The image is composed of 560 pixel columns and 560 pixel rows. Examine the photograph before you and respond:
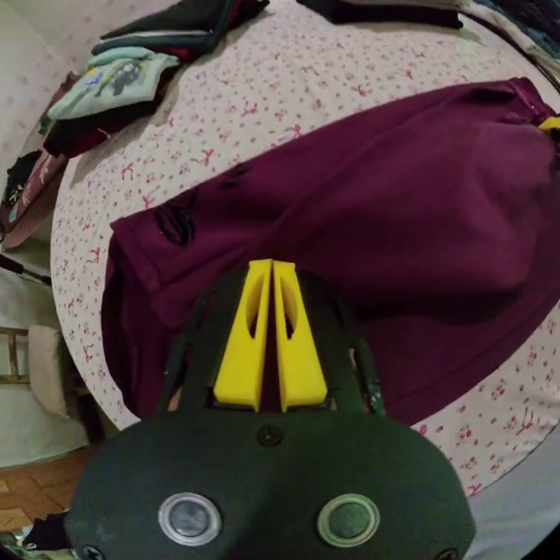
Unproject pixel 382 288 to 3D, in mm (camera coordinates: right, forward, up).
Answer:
(80, 162, -7)

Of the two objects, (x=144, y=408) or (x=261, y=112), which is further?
(x=261, y=112)

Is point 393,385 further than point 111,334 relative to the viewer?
No

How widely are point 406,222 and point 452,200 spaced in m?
0.059

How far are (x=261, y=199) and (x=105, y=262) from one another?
0.859ft

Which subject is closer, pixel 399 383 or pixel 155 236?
pixel 399 383

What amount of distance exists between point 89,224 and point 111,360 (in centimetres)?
27.2

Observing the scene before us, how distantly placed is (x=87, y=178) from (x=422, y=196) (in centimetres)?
59.3

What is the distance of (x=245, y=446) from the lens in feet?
0.151

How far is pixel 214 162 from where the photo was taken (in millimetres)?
253

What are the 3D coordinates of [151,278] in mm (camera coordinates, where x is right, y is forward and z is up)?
(-144, 224, 0)

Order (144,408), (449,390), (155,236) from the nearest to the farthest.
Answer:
(449,390) → (144,408) → (155,236)

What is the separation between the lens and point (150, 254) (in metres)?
0.228

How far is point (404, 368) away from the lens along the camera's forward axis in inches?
6.08

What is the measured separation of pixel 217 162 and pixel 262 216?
117 mm

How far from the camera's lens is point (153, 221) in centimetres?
22.9

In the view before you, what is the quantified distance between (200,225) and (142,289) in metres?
0.102

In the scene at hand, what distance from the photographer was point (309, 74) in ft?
0.819

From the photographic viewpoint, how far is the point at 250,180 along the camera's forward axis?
8.24 inches

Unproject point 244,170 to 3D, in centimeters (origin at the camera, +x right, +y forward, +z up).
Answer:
(-3.7, 21.5, 11.6)

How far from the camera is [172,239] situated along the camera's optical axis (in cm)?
22.6

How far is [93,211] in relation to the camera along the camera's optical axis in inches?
11.92

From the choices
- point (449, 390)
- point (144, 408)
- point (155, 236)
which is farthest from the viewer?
point (155, 236)
